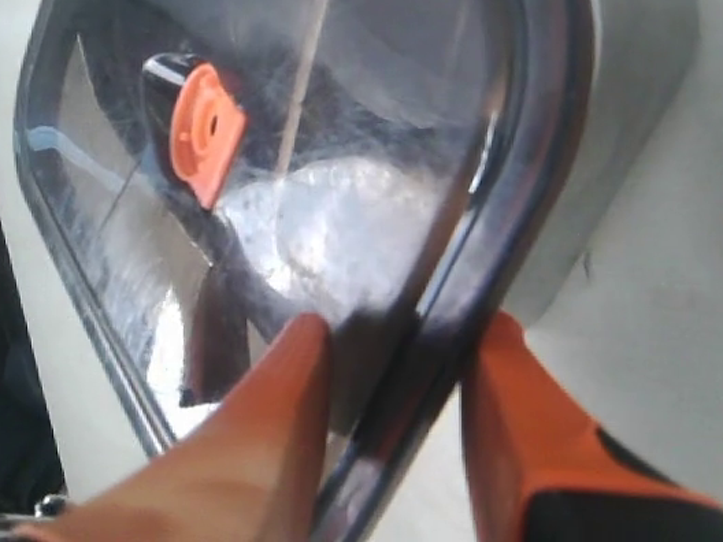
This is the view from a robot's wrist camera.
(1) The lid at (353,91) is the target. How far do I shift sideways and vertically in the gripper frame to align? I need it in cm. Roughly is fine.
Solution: Aligning the claw with the lid at (353,91) in the tool frame takes 1 cm to the left and 4 cm up.
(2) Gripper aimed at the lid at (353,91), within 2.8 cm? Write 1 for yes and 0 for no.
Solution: 0
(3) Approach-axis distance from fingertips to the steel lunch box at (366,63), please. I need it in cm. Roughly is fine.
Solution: Roughly 3 cm.
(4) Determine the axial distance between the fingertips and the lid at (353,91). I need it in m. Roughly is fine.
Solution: Looks like 0.03 m.
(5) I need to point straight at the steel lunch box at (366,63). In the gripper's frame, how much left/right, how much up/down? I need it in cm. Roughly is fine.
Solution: It's 1 cm to the left and 5 cm up in the gripper's frame.
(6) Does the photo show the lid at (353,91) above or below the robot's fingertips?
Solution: In the photo, the lid at (353,91) is above the robot's fingertips.
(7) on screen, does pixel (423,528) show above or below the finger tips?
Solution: Pixel (423,528) appears below the finger tips in the frame.
